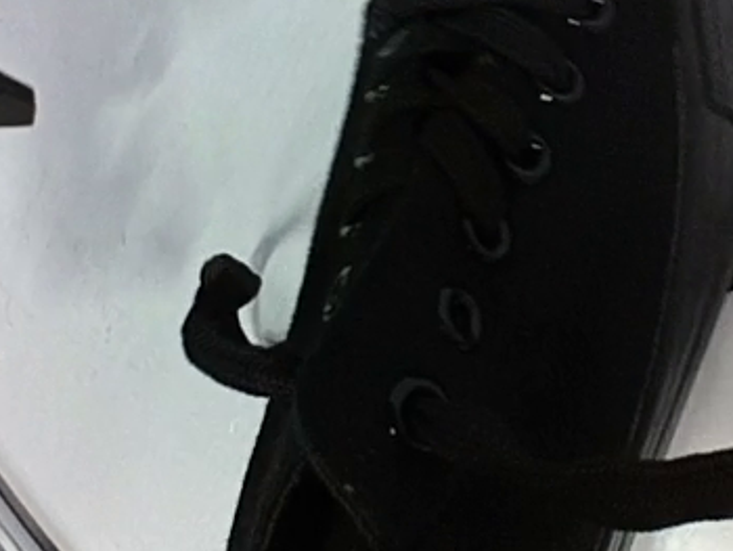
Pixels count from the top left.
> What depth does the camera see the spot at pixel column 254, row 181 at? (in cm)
Depth: 21.9cm.
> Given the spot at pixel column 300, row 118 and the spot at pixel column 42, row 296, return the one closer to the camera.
The spot at pixel column 300, row 118 is in front.
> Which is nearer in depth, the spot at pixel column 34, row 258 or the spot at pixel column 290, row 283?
The spot at pixel column 290, row 283 is closest.
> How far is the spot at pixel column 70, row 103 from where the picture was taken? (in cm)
26.3cm from the camera.
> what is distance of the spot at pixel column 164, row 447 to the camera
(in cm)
Roughly 24.0cm from the viewpoint.
